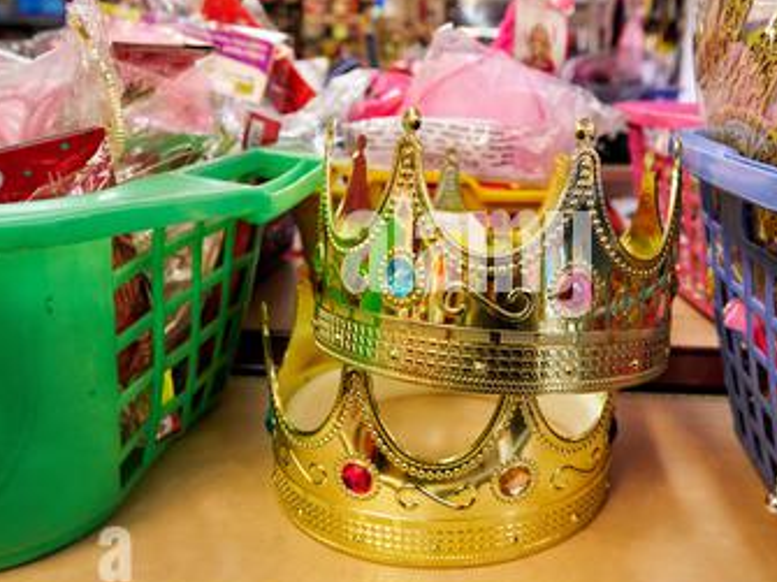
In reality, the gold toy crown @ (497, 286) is 6.7 inches wide.
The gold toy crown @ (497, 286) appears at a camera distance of 27.0 inches.
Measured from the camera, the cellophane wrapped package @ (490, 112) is 40.7 inches away.
